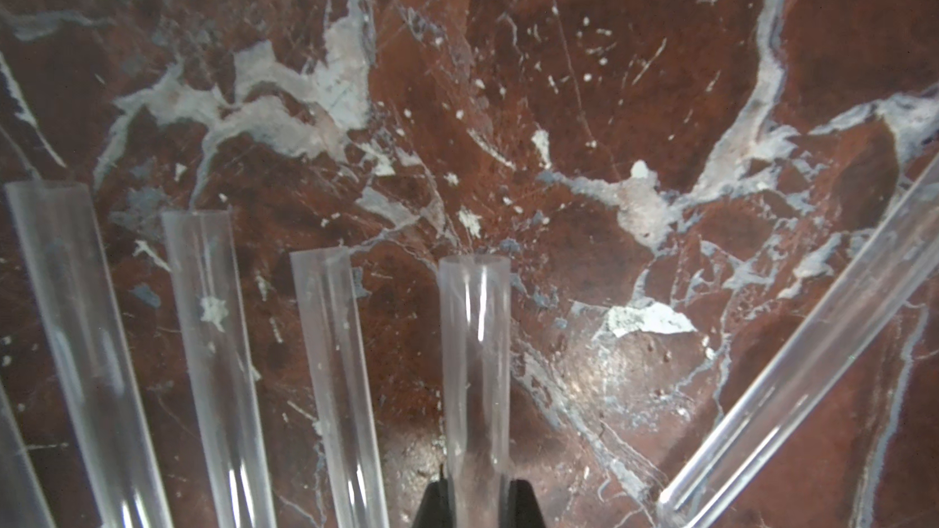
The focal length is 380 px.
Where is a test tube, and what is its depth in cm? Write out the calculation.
Location: (201, 257)
Endpoints: (199, 422), (258, 413)
Span in the image = sqrt((258 - 199)**2 + (422 - 413)**2) = 60 px
Physical span ~ 1.9 cm
Distance = focal length * physical span / span in the image = 380 * 1.9 / 60 = 12.0 cm
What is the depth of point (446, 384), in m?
0.117
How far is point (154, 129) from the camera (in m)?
0.107
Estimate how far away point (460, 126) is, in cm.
10.7
